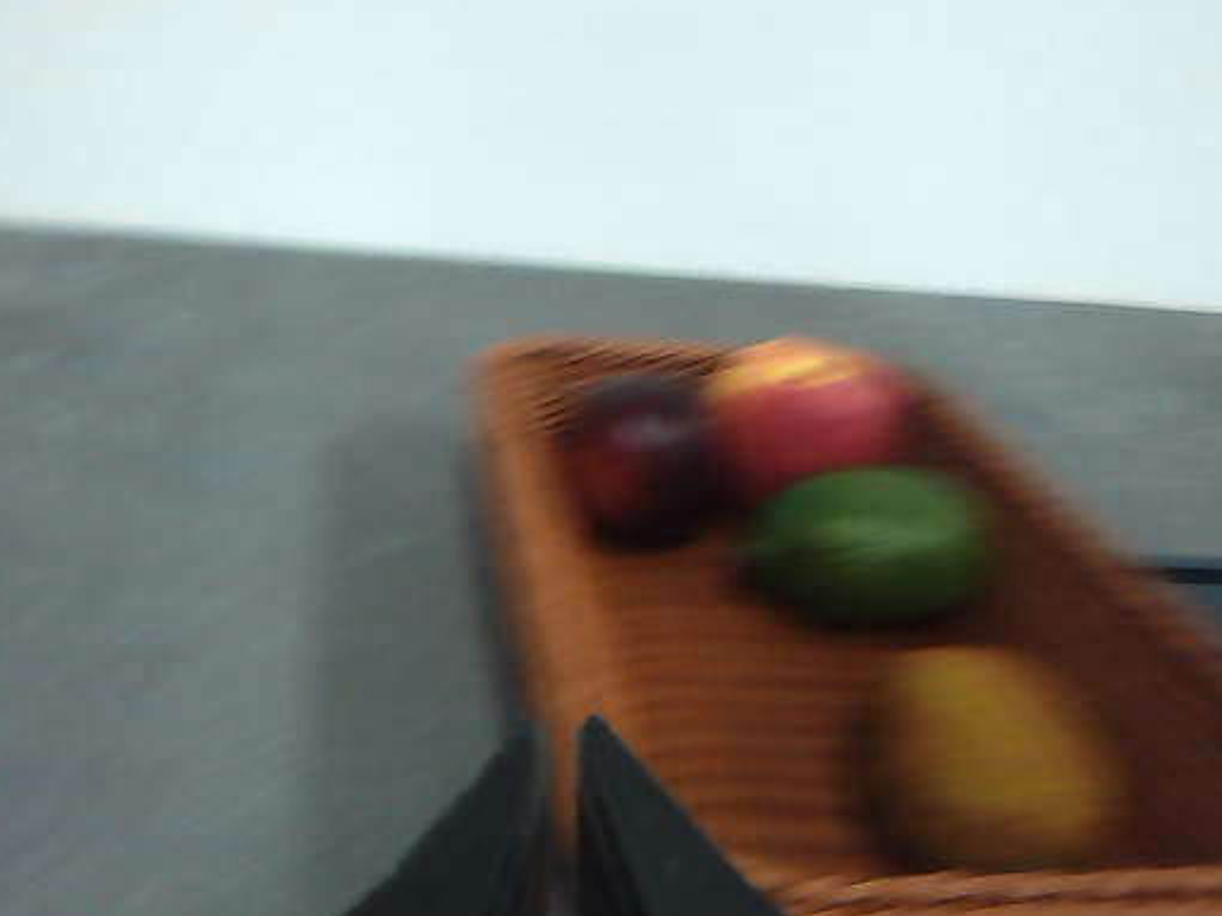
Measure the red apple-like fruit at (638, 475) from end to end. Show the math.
Physical span ≈ 6.3 cm
Edge pixels: (638, 374), (638, 544)
Apparent span = 544 - 374 = 170 px
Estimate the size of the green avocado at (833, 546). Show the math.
Physical span ≈ 8.0 cm
Edge pixels: (747, 546), (988, 546)
Apparent span = 988 - 747 = 241 px
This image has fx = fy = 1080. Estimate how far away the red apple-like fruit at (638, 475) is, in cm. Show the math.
Distance = focal length * physical span / apparent span = 1080 * 6.3 / 170 = 40.0 cm
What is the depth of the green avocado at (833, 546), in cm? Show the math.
Distance = focal length * physical span / apparent span = 1080 * 8.0 / 241 = 35.9 cm
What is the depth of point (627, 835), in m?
0.094
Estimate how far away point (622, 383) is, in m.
0.402
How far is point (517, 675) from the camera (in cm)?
35.4
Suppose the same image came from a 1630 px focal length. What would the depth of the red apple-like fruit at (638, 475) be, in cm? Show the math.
Distance = focal length * physical span / apparent span = 1630 * 6.3 / 170 = 60.4 cm
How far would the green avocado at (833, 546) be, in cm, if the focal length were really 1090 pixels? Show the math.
Distance = focal length * physical span / apparent span = 1090 * 8.0 / 241 = 36.2 cm
